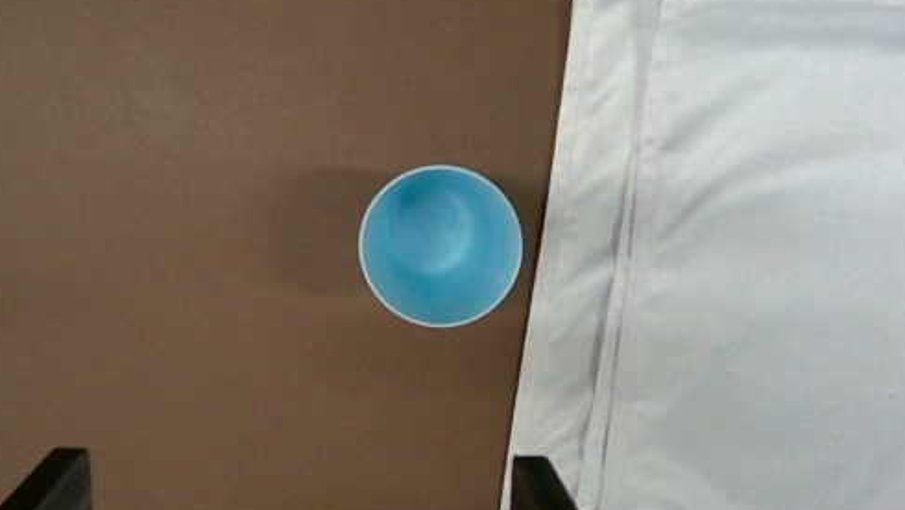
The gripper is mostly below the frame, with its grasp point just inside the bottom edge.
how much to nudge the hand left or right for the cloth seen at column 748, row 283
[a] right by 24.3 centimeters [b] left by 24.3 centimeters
[a]
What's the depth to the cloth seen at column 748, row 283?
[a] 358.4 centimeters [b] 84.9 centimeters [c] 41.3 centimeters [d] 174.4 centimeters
[c]
